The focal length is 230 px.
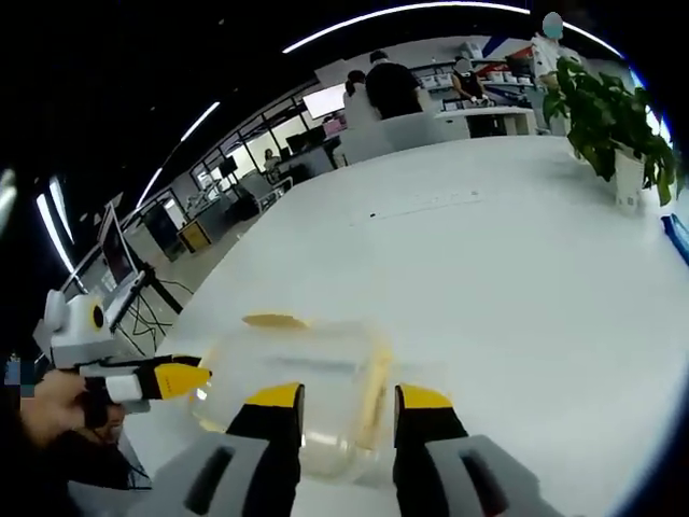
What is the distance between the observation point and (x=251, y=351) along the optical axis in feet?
0.906

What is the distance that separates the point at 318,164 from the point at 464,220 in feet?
12.883

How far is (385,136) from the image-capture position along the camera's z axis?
2.723 feet

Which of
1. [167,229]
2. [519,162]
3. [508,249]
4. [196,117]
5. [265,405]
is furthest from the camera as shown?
[167,229]

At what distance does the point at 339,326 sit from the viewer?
0.833ft

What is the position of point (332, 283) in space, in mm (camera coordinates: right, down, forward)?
(-19, 10, 321)

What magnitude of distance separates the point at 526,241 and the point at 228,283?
1.875 feet

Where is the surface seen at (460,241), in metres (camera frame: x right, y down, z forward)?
(0.157, -0.048, 0.281)

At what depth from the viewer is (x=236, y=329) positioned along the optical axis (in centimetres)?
32.9

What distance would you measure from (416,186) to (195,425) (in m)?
0.610

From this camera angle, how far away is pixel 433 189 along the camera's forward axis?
442 millimetres

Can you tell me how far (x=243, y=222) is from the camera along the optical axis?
4.072m

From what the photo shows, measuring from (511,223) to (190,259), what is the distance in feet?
16.751

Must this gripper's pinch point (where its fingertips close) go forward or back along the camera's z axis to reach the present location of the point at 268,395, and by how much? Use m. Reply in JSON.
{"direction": "back", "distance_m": 0.045}

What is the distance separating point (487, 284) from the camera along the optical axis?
21.1 centimetres

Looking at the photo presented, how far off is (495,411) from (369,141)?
101.7 centimetres

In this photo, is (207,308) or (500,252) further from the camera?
(207,308)

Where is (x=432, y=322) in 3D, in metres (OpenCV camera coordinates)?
(0.086, 0.046, 0.210)

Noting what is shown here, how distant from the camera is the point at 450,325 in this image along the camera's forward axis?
198 mm

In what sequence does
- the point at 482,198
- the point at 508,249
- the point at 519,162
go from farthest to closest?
the point at 519,162
the point at 482,198
the point at 508,249

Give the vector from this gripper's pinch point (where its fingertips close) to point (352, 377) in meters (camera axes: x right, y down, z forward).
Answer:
(-0.005, 0.040, 0.071)

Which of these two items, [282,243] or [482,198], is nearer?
[482,198]

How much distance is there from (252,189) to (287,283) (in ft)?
7.745

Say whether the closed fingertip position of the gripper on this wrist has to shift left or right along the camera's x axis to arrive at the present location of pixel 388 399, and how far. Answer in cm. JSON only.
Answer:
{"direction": "right", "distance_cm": 2.5}

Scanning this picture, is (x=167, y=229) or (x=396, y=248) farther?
(x=167, y=229)

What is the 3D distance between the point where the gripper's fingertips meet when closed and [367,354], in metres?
0.088

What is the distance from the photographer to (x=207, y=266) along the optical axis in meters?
2.965
